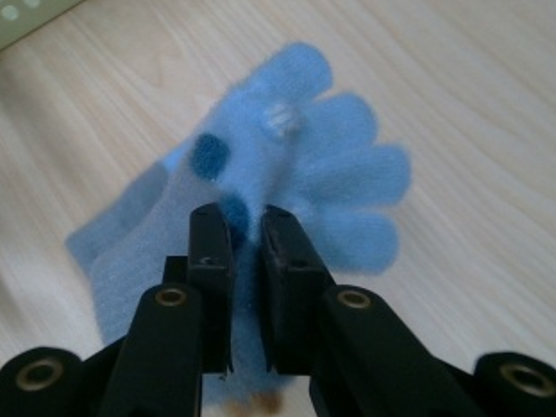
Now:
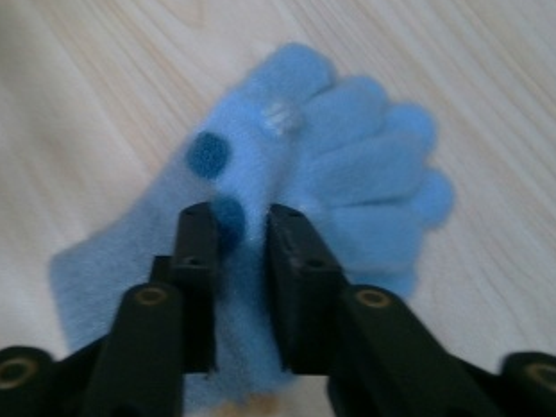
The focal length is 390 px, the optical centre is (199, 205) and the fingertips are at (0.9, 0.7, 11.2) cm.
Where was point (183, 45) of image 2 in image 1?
[150, 98]
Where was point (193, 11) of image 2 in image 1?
[156, 76]
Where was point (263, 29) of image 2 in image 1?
[202, 87]
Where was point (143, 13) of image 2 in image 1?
[124, 77]
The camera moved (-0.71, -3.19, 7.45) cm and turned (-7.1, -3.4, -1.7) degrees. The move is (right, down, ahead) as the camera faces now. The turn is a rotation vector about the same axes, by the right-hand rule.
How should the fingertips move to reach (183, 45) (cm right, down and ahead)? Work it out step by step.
Same point in image 1: (150, 98)
Lens distortion: small
Without the rotation = (150, 98) rotated by (7.1, 3.4, 1.7) degrees = (176, 44)
Parallax in x = 176 - 183 = -7 px, too small to triangulate
Depth: about 15.1 cm
Right of the camera = (x - centre x) * depth / focal length = (183 - 199) * 15.1 / 390 = -0.6 cm
Down from the camera = (y - centre y) * depth / focal length = (45 - 205) * 15.1 / 390 = -6.2 cm
Offset = (right, down, depth) - fingertips = (-0.6, -6.2, 15.1) - (0.9, 0.7, 11.2) = (-1.5, -6.9, 3.9) cm
Is that point where the fingertips would close? no
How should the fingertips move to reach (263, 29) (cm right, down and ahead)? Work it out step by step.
Same point in image 1: (202, 87)
Lens distortion: small
Without the rotation = (202, 87) rotated by (7.1, 3.4, 1.7) degrees = (230, 32)
Parallax in x = 230 - 263 = -33 px
Pixels from centre = 230 - 199 = 31 px
Depth = (focal length * move right - pixels from centre * move ahead) / parallax = (390 * (-0.71) - 31 * 7.45) / (-33) = (-276.9 - 230.95) / (-33) = -507.85 / (-33) = 15.4 cm
Right of the camera = (x - centre x) * depth / focal length = (263 - 199) * 15.4 / 390 = 2.5 cm
Down from the camera = (y - centre y) * depth / focal length = (29 - 205) * 15.4 / 390 = -6.9 cm
Offset = (right, down, depth) - fingertips = (2.5, -6.9, 15.4) - (0.9, 0.7, 11.2) = (1.6, -7.6, 4.2) cm
Is that point where the fingertips would close? no
